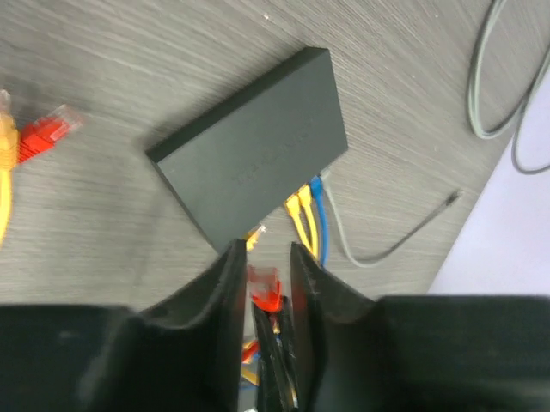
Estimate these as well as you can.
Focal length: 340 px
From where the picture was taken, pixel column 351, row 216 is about 16.6 in away.
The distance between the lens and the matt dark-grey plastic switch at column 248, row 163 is 10.1 in.
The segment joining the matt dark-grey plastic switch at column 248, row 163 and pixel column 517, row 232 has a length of 25.6 in.
